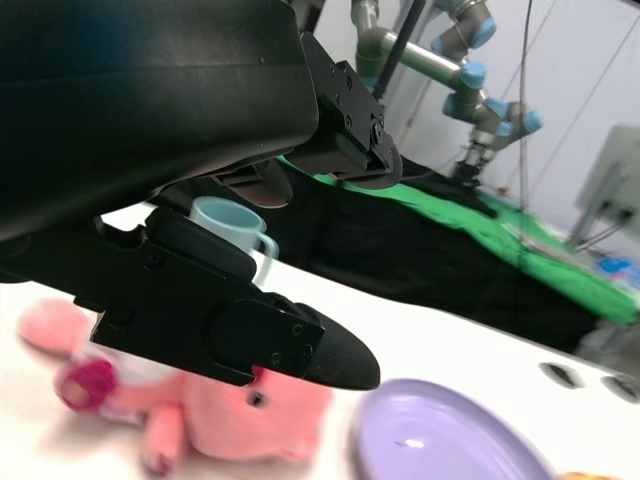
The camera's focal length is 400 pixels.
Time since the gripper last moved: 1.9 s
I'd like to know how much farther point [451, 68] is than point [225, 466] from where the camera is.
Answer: 0.804 m
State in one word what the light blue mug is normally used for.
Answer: Drinking
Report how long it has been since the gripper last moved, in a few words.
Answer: 1.9 s
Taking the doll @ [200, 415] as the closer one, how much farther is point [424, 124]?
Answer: 1.702 m
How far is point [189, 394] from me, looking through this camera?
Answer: 0.261 m
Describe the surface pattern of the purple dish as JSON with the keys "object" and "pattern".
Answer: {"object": "purple dish", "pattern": "plain"}
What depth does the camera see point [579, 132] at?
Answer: 1.869 m
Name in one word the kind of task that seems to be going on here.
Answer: Manipulation
